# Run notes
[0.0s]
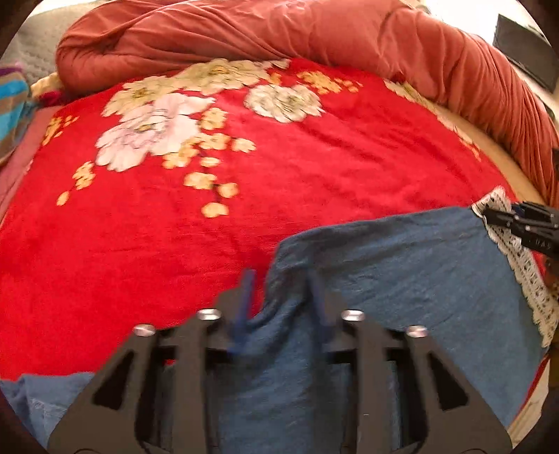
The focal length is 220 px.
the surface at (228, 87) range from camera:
26.7 cm
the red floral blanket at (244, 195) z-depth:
15.5 cm
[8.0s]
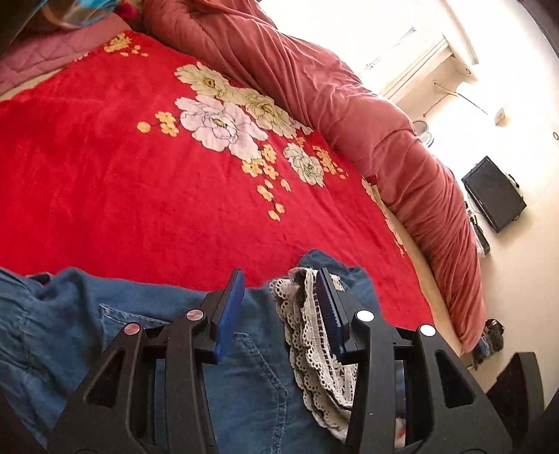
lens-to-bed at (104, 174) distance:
13.1 cm
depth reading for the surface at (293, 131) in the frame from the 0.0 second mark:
21.3 cm
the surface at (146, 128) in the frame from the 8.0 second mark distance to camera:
18.6 cm
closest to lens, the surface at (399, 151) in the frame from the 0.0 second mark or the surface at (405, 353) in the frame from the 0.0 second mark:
the surface at (405, 353) in the frame from the 0.0 second mark
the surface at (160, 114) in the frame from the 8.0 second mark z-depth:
21.2 cm
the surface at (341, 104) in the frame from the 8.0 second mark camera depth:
52.1 cm
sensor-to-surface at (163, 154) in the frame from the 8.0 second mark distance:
18.7 cm
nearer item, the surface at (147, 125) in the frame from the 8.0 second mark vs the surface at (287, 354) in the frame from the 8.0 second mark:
the surface at (287, 354) in the frame from the 8.0 second mark
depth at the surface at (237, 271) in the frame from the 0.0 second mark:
12.1 cm
